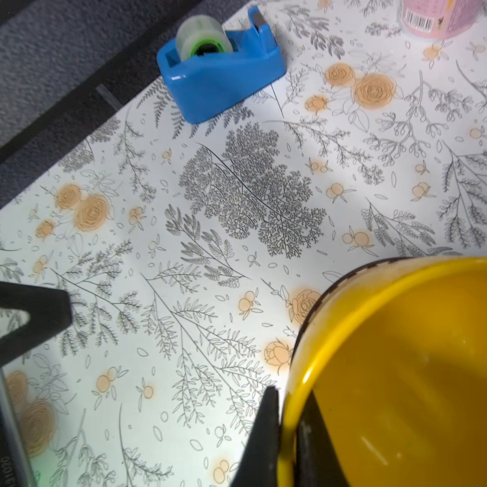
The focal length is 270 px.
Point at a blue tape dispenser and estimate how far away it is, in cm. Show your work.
Pixel: (217, 65)
Opposite edges: (167, 86), (270, 29)
Apparent span = sqrt((270 - 167)^2 + (86 - 29)^2) = 118 px
Physical span: about 10.9 cm
Depth = focal length * physical span / apparent span = 270 * 10.9 / 118 = 24.9 cm
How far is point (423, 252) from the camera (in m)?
0.21
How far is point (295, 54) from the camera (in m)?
0.30
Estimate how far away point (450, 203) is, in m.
0.22
